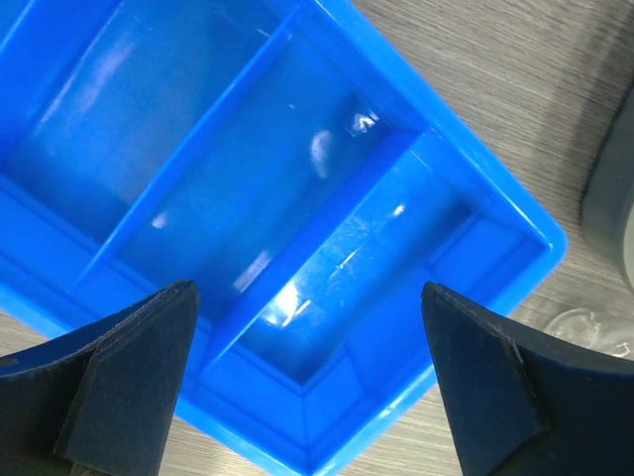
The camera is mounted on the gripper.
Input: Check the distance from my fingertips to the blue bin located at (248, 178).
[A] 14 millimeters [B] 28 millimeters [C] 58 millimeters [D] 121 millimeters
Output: D
